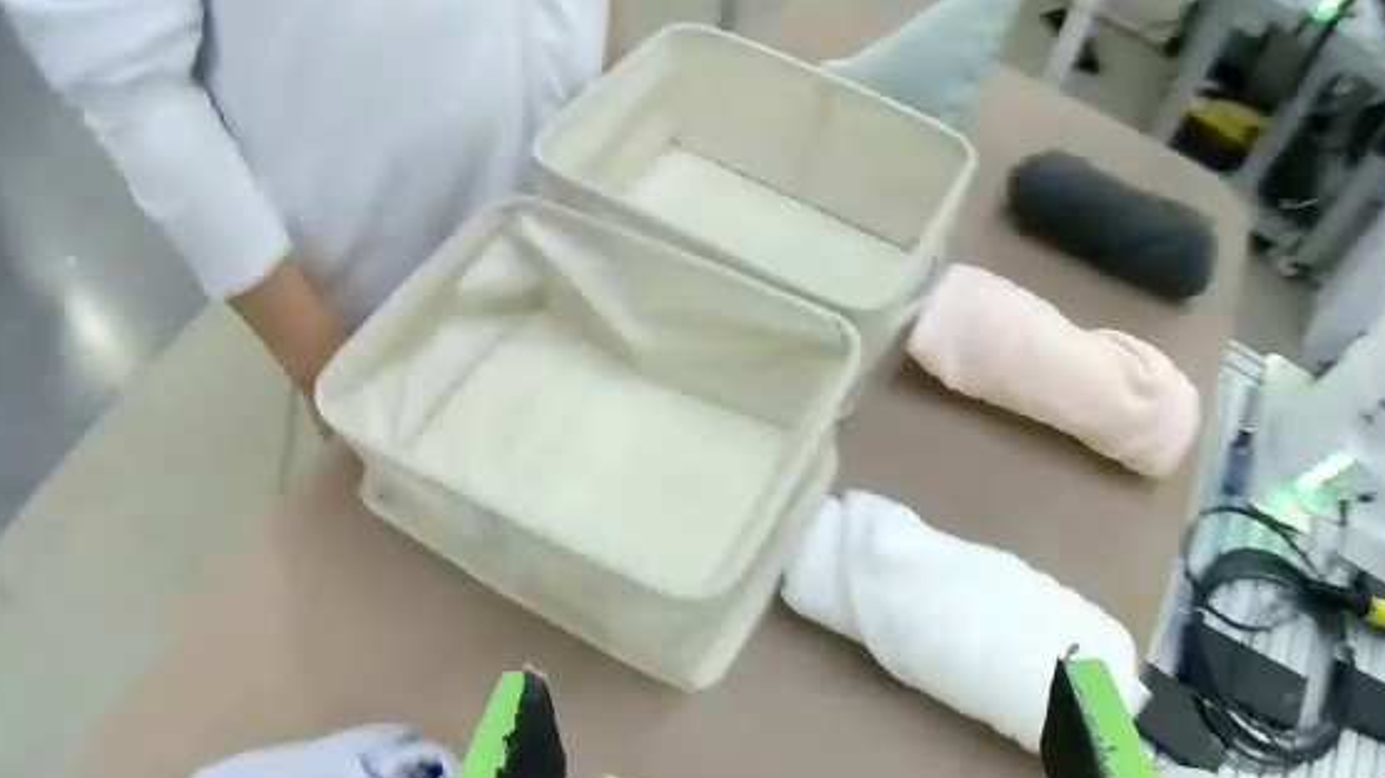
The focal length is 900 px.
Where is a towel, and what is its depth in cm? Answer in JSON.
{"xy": [993, 341], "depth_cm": 65.5}
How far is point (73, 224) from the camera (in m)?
1.746
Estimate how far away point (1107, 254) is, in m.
0.789
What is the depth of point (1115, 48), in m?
2.784
